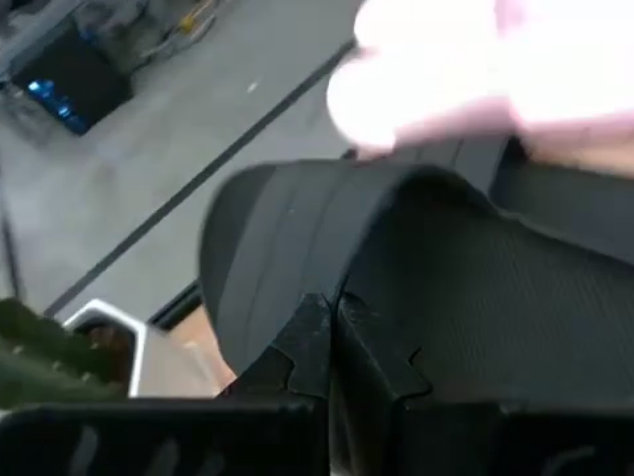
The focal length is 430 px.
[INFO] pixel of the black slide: 315,286
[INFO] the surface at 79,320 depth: 0.365 meters.
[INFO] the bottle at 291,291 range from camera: Bottle not visible.
